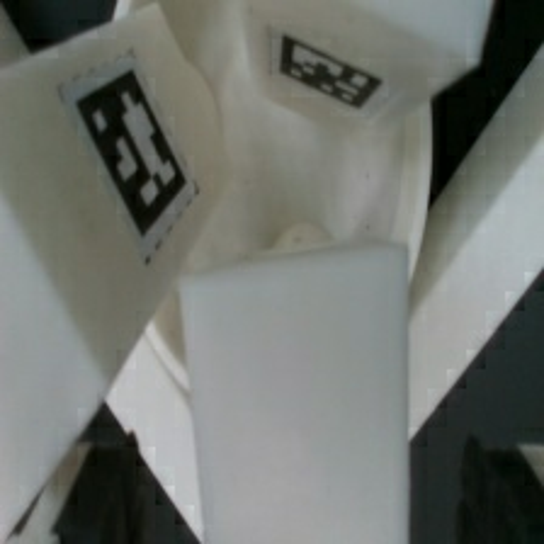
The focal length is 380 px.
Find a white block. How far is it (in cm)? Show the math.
Position in the image: (299, 363)
Edge pixels: (193, 394), (406, 394)
Apparent span = 406 − 193 = 213 px
Real span ≈ 3.4 cm
Distance = focal length × real span / apparent span = 380 × 3.4 / 213 = 6.1 cm
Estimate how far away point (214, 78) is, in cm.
13.4
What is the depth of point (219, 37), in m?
0.133
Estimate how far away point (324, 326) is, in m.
0.059
